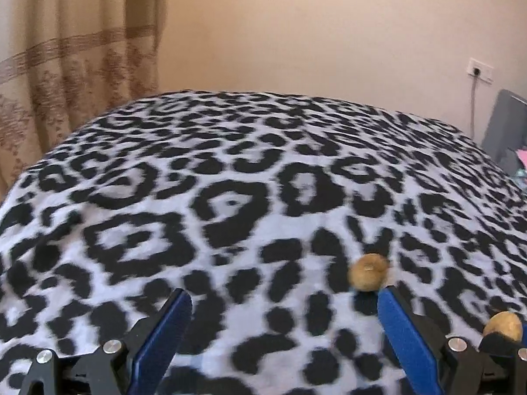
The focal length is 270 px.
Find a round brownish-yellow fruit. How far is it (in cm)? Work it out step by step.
Location: (368, 272)
Opposite edges: (362, 291), (372, 253)
Apparent span = √((372 - 362)² + (291 - 253)²) = 39 px
Physical span ≈ 2.6 cm
Depth = focal length × physical span / apparent span = 270 × 2.6 / 39 = 18.0 cm
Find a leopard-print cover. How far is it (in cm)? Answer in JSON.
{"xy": [247, 202], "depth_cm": 23.2}
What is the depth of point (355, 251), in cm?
20.8
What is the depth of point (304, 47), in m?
0.966
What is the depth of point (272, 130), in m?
0.342
